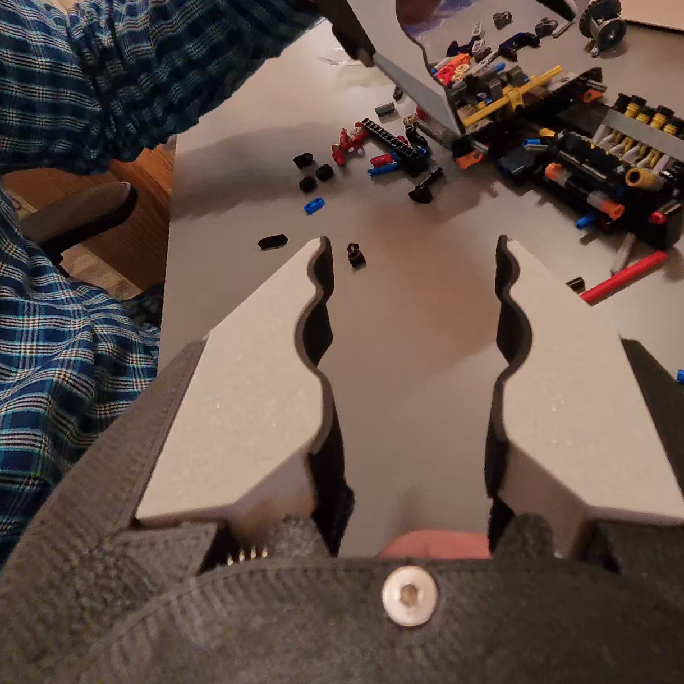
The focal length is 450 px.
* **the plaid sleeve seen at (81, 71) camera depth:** 37.9cm
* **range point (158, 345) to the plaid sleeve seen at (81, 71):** 23.5cm
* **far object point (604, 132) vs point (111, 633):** Point (604, 132)
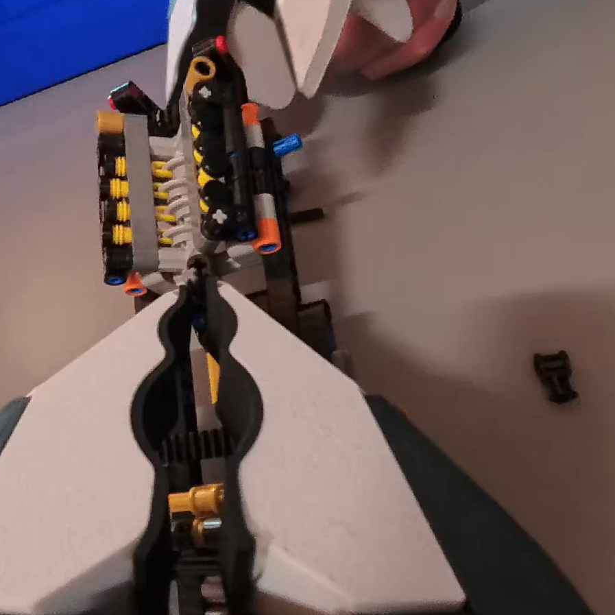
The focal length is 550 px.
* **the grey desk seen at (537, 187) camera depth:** 23.7cm
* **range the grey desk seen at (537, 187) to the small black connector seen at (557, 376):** 8.6cm
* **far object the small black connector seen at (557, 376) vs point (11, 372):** Point (11, 372)
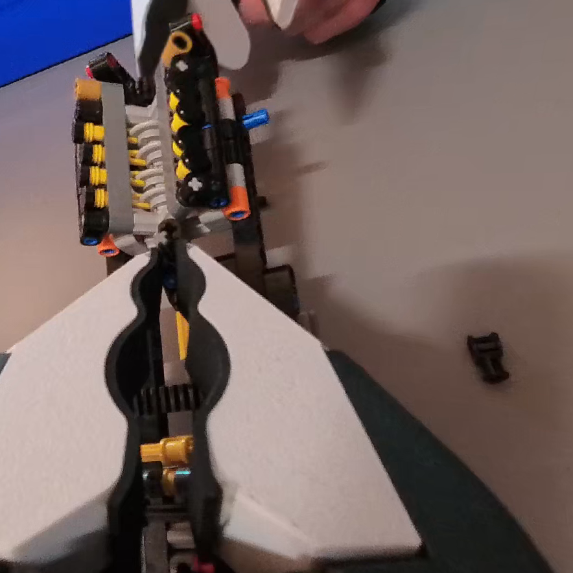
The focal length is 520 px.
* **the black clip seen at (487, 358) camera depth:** 18.1cm
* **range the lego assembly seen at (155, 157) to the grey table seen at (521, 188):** 14.0cm
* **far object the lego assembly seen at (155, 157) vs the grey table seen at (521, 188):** The grey table
